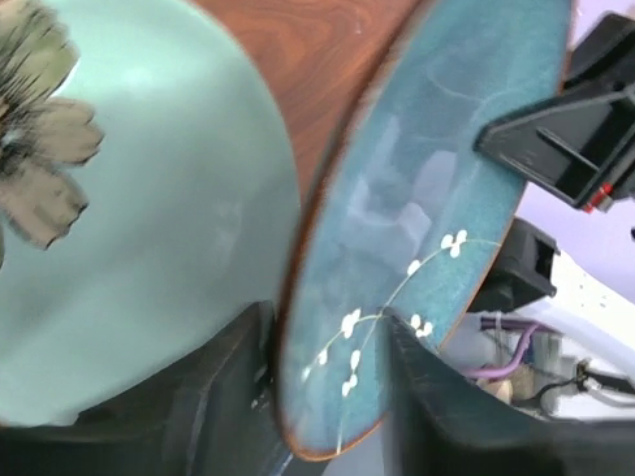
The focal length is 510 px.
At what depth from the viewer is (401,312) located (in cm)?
24.9

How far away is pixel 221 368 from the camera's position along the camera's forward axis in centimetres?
9.4

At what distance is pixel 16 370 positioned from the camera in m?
0.191

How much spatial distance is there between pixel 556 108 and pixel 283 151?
15.0cm

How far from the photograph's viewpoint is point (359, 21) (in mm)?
468

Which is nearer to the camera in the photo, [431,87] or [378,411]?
[431,87]

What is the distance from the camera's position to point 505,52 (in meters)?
0.210

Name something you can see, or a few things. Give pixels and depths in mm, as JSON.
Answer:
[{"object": "flower", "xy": [46, 133], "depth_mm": 200}]

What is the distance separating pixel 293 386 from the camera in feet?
0.503

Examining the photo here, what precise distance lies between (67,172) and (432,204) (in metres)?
0.160

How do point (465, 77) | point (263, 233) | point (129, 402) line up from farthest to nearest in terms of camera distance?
point (263, 233)
point (465, 77)
point (129, 402)

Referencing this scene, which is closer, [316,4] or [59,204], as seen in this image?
[59,204]

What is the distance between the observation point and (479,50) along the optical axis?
7.70 inches

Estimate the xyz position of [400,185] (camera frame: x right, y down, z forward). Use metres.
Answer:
(0.035, -0.022, 0.212)

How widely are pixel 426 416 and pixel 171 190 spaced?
0.207 meters

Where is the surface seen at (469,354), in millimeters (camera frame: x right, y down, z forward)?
(241, 185, 792)

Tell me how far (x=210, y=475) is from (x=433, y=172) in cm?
17.9

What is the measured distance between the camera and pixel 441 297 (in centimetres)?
27.6
